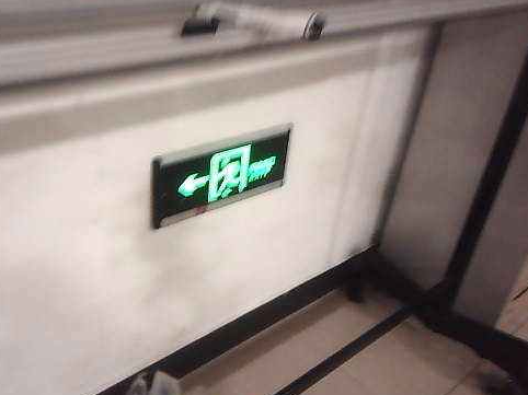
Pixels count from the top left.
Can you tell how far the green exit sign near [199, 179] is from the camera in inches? 39.7 inches
